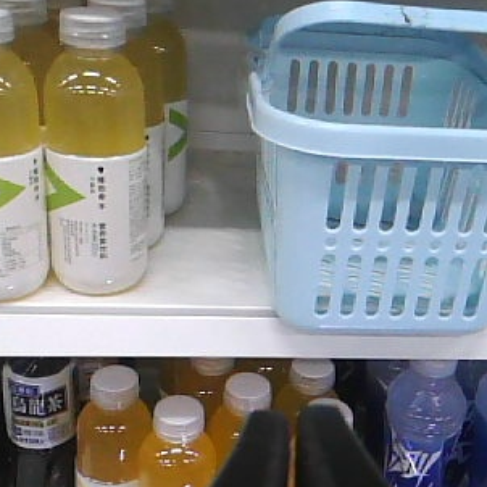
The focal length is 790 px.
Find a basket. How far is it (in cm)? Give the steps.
Location: (391, 258)
Edge pixels: (406, 334), (414, 7)
Size in the image = sqrt((414 - 406)^2 + (334 - 7)^2) = 327 px
Real size: about 21.0 cm
Distance = focal length * real size / size in the image = 790 * 21.0 / 327 = 50.7 cm
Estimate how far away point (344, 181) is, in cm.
46.8
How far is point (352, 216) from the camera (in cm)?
47.8
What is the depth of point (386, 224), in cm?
49.1
